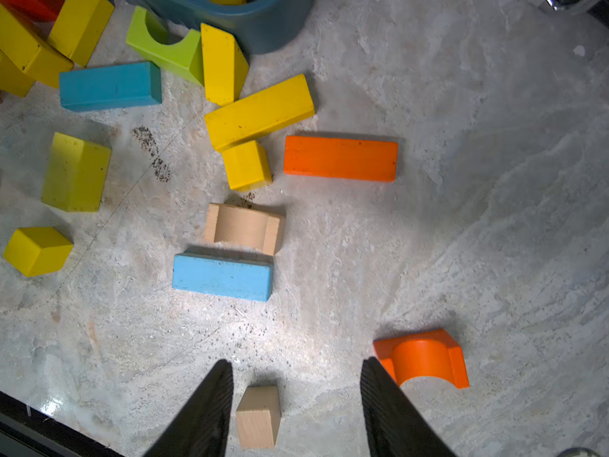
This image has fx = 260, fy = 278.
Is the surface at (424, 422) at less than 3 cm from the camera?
no
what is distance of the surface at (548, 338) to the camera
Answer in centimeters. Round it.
The surface at (548, 338) sits about 22 cm away.
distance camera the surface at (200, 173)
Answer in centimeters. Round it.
It's roughly 23 cm from the lens.
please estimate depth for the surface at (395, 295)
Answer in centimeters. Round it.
Roughly 23 cm.
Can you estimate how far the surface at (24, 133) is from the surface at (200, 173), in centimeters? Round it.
It's about 18 cm.
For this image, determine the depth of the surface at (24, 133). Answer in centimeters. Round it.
23 cm or so.
